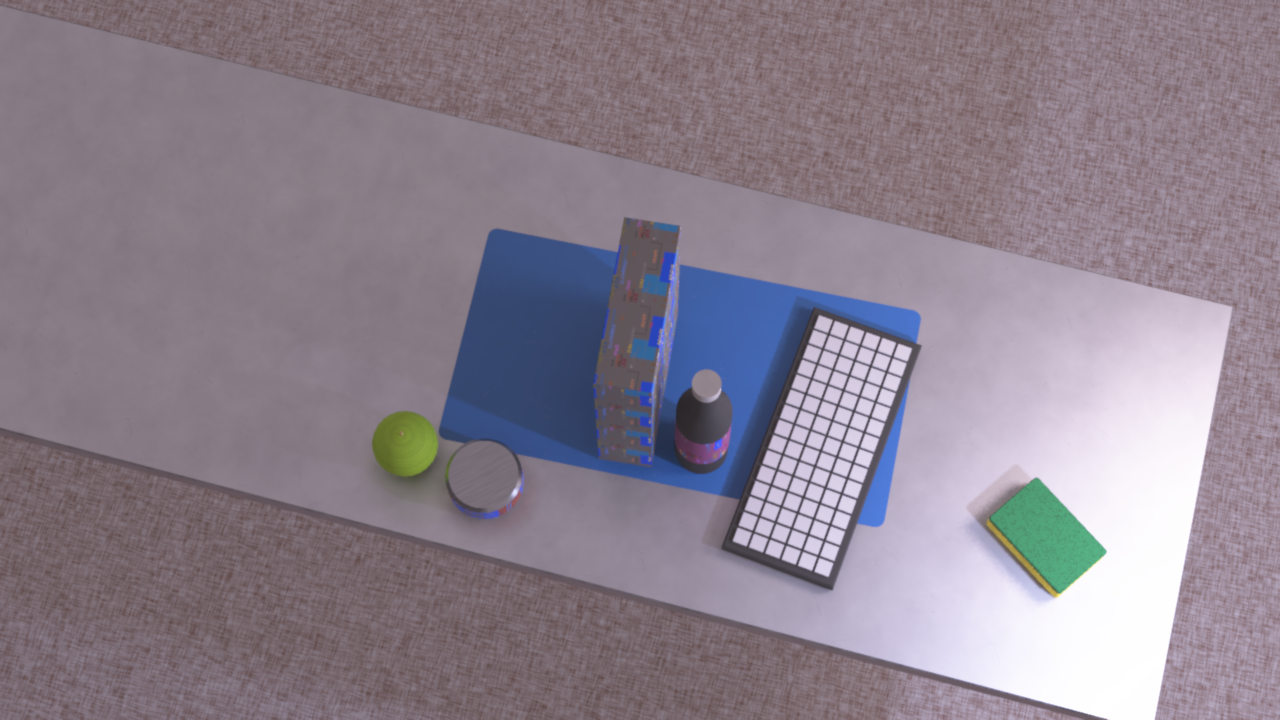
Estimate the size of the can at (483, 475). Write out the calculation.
True size ≈ 8.8 cm
Edges: (475, 440), (494, 517)
Size in the image = √((494 - 475)² + (517 - 440)²) = 79 px
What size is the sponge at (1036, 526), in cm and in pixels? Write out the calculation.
True size ≈ 11.2 cm
Edges: (1011, 499), (1082, 575)
Size in the image = √((1082 - 1011)² + (575 - 499)²) = 104 px
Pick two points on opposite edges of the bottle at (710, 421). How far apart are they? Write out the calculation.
True size ≈ 5.7 cm
Edges: (676, 420), (730, 423)
Size in the image = √((730 - 676)² + (423 - 420)²) = 54 px
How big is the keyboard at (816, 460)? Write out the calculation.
True size ≈ 30.1 cm
Edges: (776, 569), (867, 326)
Size in the image = √((867 - 776)² + (569 - 326)²) = 259 px
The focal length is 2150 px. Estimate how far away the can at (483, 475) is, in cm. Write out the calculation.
Distance = focal length · true size / size in the image = 2150 · 8.8 / 79 = 239.5 cm
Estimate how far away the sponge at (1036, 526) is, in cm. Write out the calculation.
Distance = focal length · true size / size in the image = 2150 · 11.2 / 104 = 231.5 cm
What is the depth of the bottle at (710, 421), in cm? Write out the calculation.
Distance = focal length · true size / size in the image = 2150 · 5.7 / 54 = 226.9 cm
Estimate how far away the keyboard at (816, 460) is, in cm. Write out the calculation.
Distance = focal length · true size / size in the image = 2150 · 30.1 / 259 = 249.9 cm
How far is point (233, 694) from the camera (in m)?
3.215
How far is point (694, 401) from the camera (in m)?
2.220
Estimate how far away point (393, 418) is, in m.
2.361
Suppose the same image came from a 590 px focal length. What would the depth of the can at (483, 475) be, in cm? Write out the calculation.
Distance = focal length · true size / size in the image = 590 · 8.8 / 79 = 65.7 cm
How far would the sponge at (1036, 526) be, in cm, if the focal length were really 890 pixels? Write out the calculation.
Distance = focal length · true size / size in the image = 890 · 11.2 / 104 = 95.8 cm
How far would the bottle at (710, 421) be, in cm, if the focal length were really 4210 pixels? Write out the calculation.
Distance = focal length · true size / size in the image = 4210 · 5.7 / 54 = 444.4 cm
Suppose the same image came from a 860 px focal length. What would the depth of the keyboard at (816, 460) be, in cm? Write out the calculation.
Distance = focal length · true size / size in the image = 860 · 30.1 / 259 = 99.9 cm
